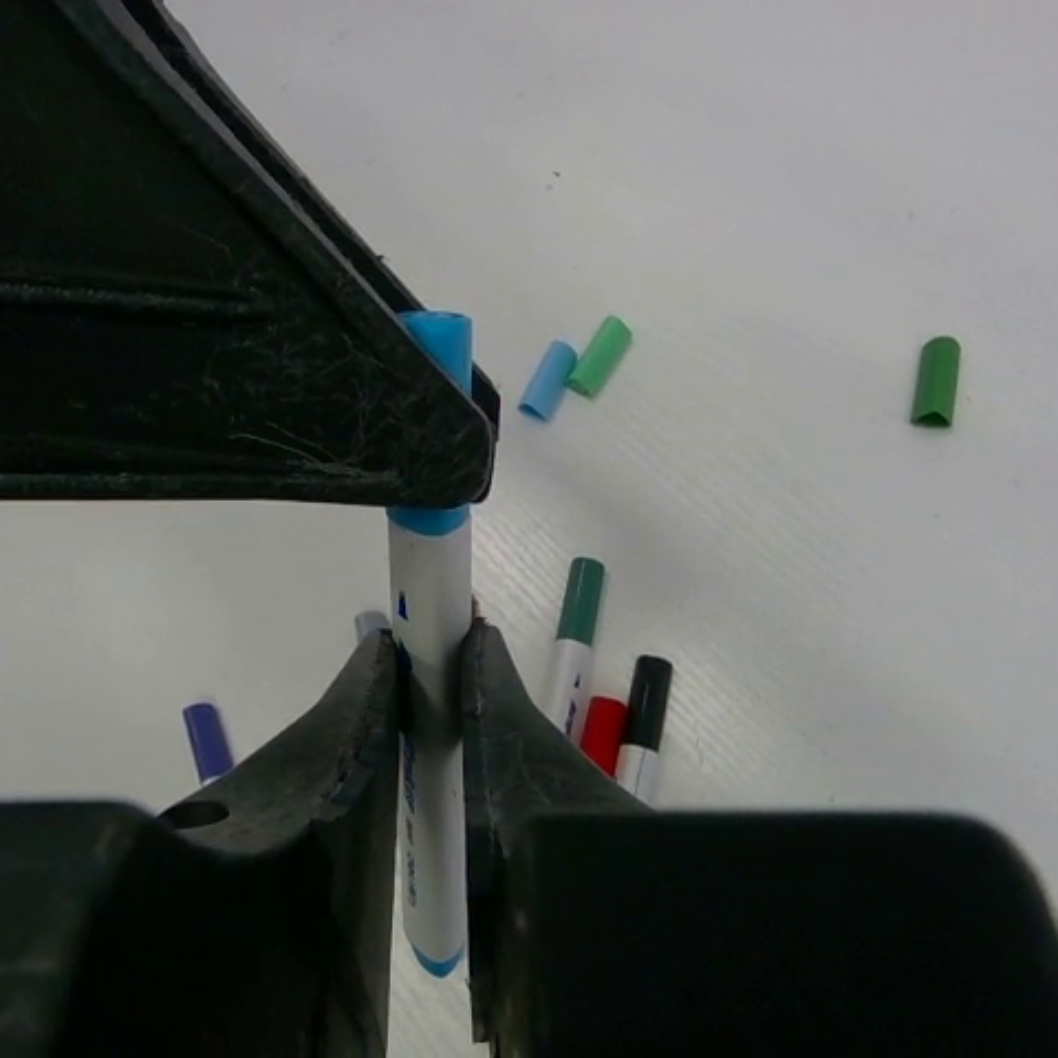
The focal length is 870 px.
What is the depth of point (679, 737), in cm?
28.3
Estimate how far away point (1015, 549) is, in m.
0.273
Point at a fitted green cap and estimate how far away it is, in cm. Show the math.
Location: (587, 574)
Edge pixels: (574, 639), (591, 557)
Size in the image = sqrt((591 - 574)^2 + (639 - 557)^2) = 84 px
Physical size ≈ 3.0 cm
Depth = focal length * physical size / size in the image = 870 * 3.0 / 84 = 31.1 cm
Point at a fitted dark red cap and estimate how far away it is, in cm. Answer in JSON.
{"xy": [602, 732], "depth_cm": 28.4}
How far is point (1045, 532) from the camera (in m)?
0.273
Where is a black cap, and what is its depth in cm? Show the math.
Location: (651, 682)
Edge pixels: (640, 745), (654, 658)
Size in the image = sqrt((654 - 640)^2 + (745 - 658)^2) = 88 px
Physical size ≈ 2.9 cm
Depth = focal length * physical size / size in the image = 870 * 2.9 / 88 = 28.7 cm
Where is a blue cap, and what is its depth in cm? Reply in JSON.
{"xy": [543, 395], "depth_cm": 33.5}
